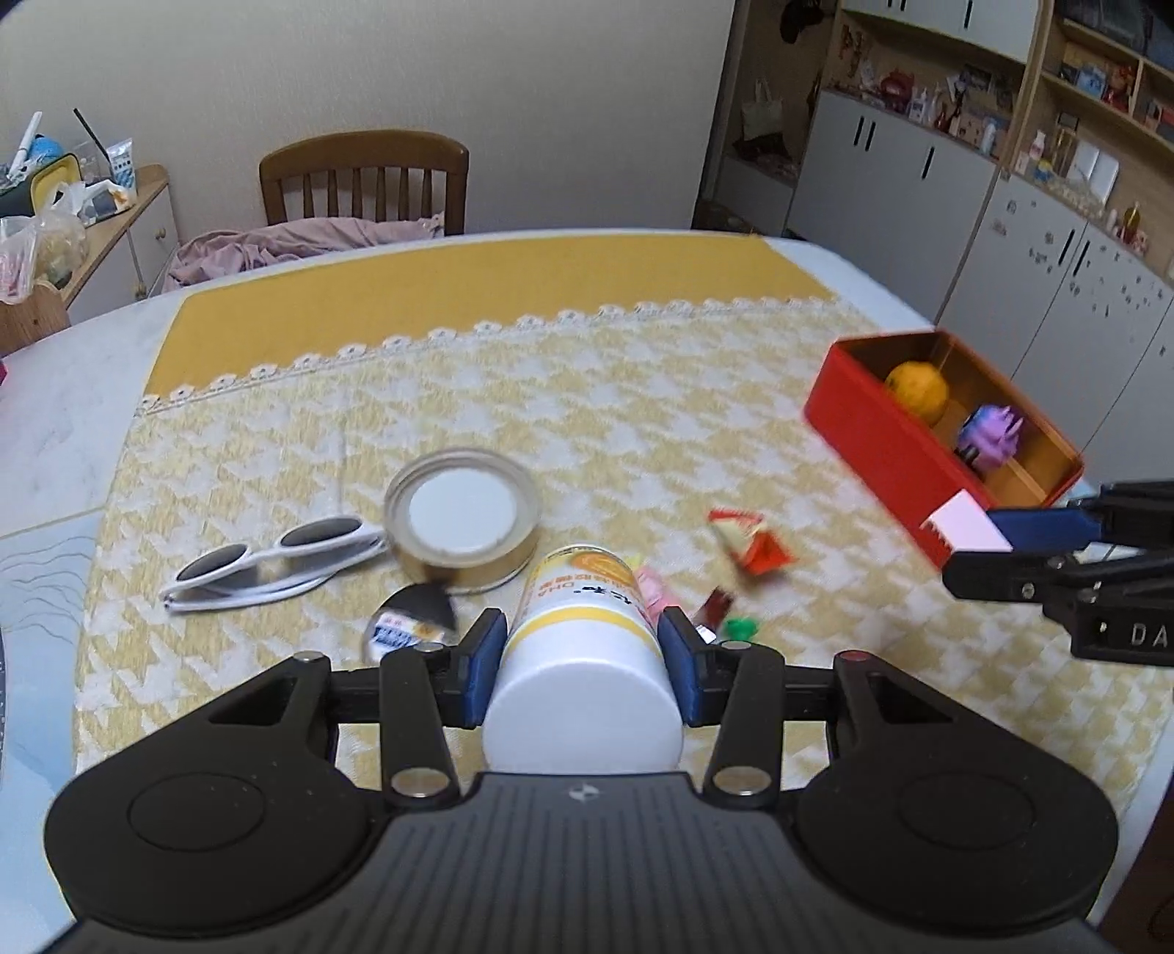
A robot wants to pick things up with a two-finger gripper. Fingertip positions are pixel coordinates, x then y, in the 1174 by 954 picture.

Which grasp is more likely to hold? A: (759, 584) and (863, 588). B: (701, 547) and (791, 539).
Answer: B

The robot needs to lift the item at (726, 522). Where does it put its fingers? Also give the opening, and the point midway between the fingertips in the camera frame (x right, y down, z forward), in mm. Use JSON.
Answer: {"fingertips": [[691, 564], [804, 542]], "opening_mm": 73, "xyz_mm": [90, 34, 285]}

